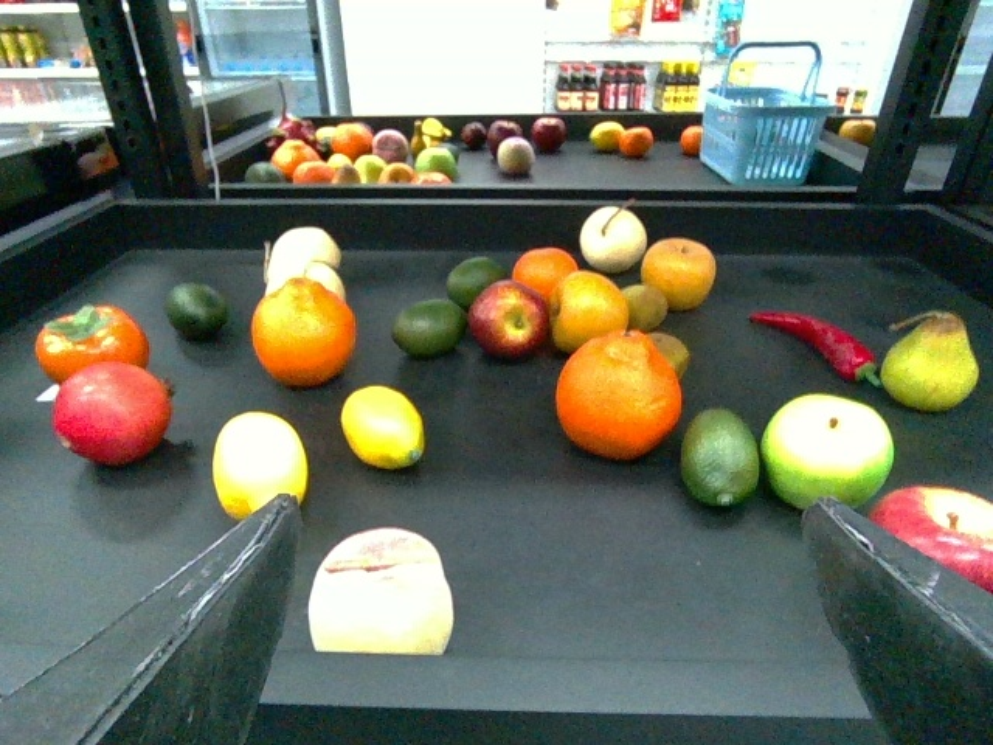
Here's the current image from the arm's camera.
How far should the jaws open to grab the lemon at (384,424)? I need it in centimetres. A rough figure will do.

7 centimetres.

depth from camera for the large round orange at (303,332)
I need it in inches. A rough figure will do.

23 inches.

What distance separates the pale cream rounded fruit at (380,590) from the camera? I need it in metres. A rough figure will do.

0.33 metres.

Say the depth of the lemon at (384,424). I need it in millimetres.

491 millimetres.

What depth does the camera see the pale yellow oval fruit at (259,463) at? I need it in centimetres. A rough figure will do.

44 centimetres.

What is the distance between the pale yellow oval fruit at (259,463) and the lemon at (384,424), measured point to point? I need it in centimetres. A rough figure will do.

10 centimetres.

